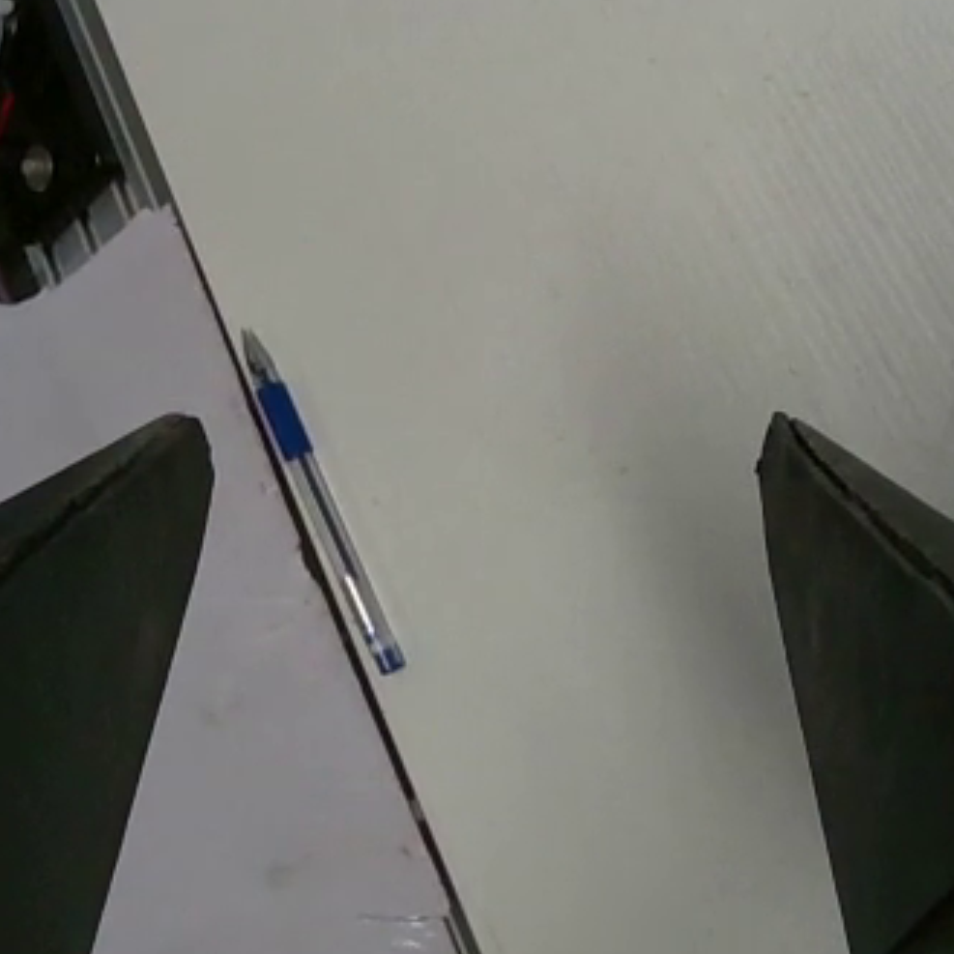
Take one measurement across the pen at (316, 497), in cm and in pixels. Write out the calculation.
True size ≈ 13.6 cm
Edges: (245, 331), (390, 670)
Size in the image = √((390 - 245)² + (670 - 331)²) = 369 px
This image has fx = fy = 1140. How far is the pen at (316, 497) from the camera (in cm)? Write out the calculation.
Distance = focal length × true size / size in the image = 1140 × 13.6 / 369 = 42.0 cm
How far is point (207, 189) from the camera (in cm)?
44.3
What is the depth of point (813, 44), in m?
0.308
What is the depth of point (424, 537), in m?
0.392
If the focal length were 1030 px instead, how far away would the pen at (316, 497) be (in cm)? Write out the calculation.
Distance = focal length × true size / size in the image = 1030 × 13.6 / 369 = 38.0 cm
